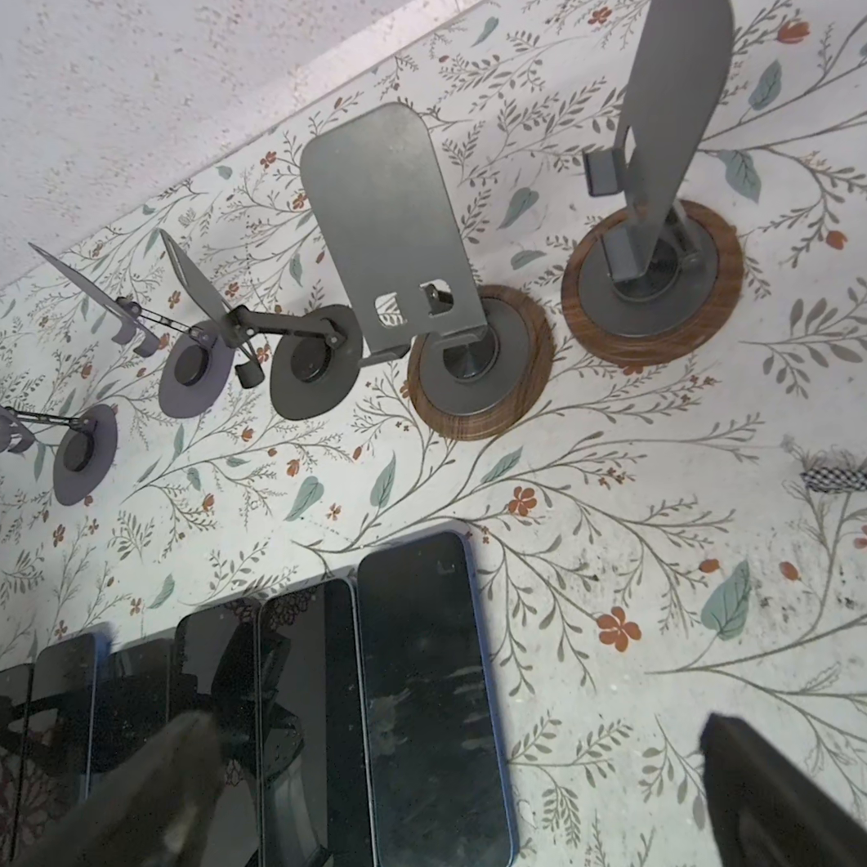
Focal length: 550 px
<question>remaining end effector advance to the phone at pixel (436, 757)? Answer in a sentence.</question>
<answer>For the fingertips to be even with the phone at pixel (436, 757), the arm must advance 4.4 in.</answer>
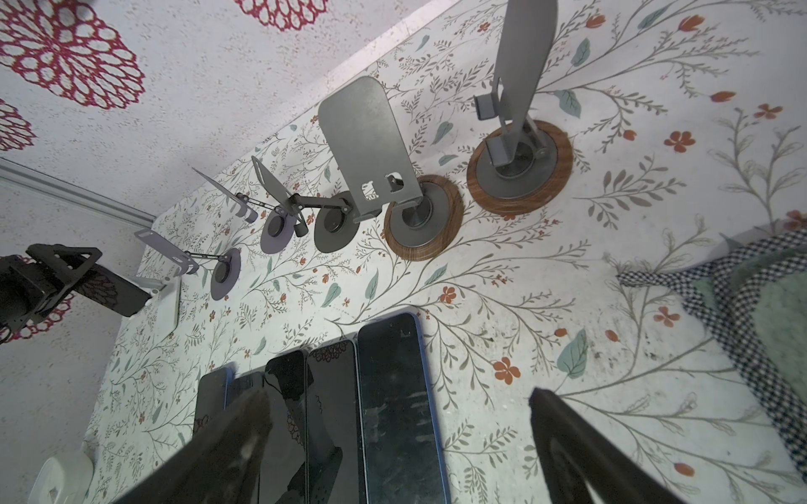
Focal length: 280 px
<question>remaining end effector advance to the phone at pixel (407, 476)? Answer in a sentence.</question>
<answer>For the fingertips to be even with the phone at pixel (407, 476), the arm must advance 2.5 in.</answer>
